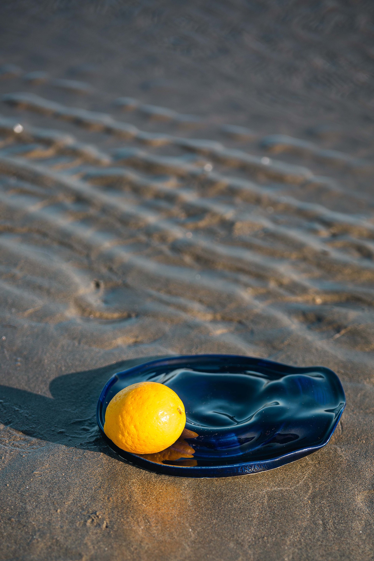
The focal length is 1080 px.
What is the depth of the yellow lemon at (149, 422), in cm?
94.9
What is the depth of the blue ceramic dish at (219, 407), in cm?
101.6
